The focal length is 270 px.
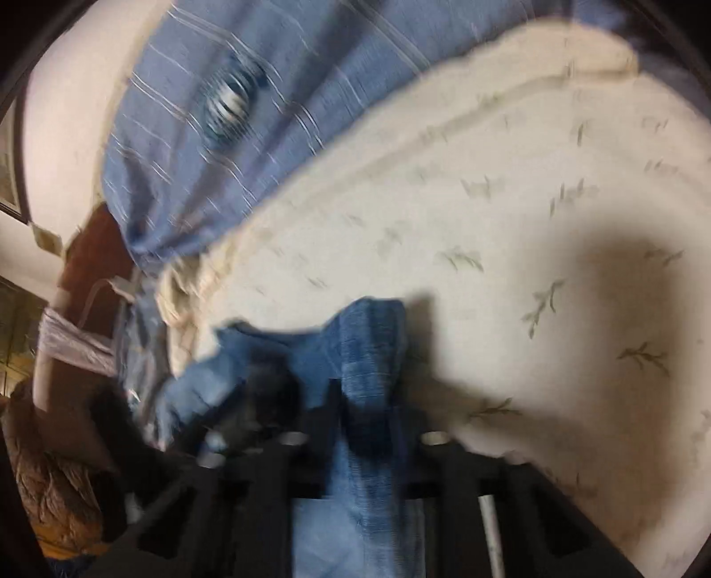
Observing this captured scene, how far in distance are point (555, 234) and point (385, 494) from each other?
133 millimetres

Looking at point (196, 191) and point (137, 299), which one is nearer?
point (196, 191)

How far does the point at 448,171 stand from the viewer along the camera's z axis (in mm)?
151

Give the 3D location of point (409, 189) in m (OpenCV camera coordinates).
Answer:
(0.034, -0.084, 0.171)

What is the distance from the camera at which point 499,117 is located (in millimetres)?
128

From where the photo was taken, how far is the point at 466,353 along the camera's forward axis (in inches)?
4.53

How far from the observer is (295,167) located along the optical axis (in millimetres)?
303

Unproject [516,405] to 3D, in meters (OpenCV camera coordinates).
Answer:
(0.063, 0.038, 0.093)

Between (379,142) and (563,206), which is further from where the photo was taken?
(379,142)

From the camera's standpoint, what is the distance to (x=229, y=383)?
0.231m

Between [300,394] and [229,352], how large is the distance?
0.104 metres

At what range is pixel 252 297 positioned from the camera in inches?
11.19

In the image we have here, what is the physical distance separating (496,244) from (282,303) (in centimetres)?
17.8

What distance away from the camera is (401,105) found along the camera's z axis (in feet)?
0.670

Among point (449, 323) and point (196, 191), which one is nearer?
point (449, 323)

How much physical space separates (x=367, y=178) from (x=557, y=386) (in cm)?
20.3

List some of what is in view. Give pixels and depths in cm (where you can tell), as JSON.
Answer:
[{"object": "wall", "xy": [62, 111]}, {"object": "pants", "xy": [369, 347], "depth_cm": 11.6}, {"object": "bedspread", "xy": [533, 222], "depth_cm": 10.3}]

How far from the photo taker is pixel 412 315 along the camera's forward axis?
14.1 cm
